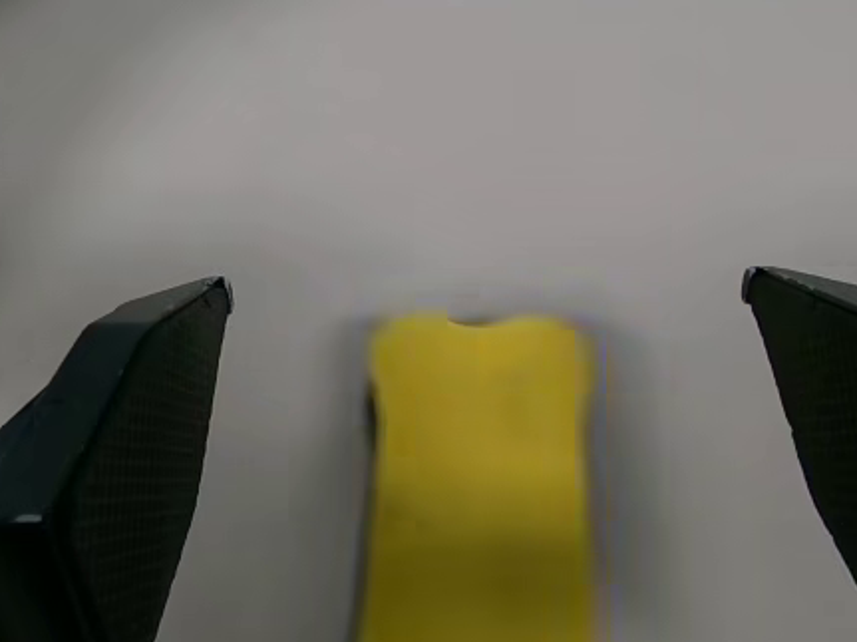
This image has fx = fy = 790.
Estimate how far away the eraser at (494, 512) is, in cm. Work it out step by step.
Real span ≈ 3.4 cm
Edges: (366, 512), (589, 512)
Apparent span = 589 - 366 = 223 px
Depth = focal length * real span / apparent span = 790 * 3.4 / 223 = 12.0 cm
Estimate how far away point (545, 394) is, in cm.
12.8
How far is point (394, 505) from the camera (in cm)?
11.9
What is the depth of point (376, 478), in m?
0.134
